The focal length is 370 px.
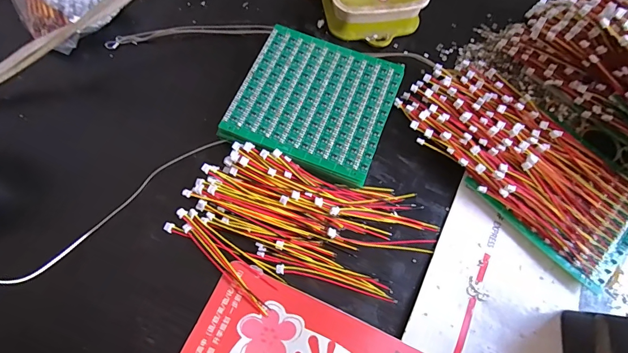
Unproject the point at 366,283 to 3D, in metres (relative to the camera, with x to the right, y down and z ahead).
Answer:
(0.032, 0.064, 0.227)

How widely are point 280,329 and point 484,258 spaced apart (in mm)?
134

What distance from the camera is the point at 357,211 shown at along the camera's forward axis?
0.784 ft

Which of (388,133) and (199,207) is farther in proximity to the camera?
(388,133)

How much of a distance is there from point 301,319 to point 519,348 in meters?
0.128

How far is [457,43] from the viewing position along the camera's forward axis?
300 mm

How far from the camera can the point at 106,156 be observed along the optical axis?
32.1cm

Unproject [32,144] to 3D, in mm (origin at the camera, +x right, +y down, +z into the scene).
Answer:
(-222, -25, 290)

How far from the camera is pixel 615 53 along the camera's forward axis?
25.4 centimetres

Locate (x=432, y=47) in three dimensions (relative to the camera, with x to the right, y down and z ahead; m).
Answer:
(0.095, -0.103, 0.296)

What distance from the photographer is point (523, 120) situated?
26.2cm

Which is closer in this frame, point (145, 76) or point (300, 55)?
point (300, 55)

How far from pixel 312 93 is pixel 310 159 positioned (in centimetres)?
4.9

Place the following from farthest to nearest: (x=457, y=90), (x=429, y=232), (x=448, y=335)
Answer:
(x=457, y=90)
(x=429, y=232)
(x=448, y=335)

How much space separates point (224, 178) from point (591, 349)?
22.7 centimetres

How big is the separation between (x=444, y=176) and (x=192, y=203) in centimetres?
16.9

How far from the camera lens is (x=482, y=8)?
0.315 meters

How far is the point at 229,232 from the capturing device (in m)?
0.232

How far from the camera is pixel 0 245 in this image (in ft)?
0.854

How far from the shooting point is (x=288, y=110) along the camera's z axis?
248 millimetres

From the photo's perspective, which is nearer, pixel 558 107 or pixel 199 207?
pixel 199 207

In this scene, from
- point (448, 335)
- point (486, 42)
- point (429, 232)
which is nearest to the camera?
point (448, 335)
